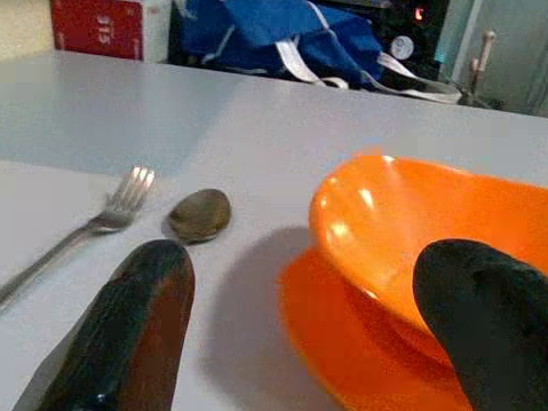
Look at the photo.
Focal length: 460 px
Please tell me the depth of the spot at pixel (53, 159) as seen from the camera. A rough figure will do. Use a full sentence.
From where the picture was taken, the spot at pixel (53, 159) is about 16 inches away.
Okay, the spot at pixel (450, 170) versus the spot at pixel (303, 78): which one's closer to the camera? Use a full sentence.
Checking the spot at pixel (450, 170) against the spot at pixel (303, 78), the one with less depth is the spot at pixel (450, 170).
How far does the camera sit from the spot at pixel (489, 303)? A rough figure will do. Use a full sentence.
In camera coordinates, the spot at pixel (489, 303) has a depth of 3 inches.
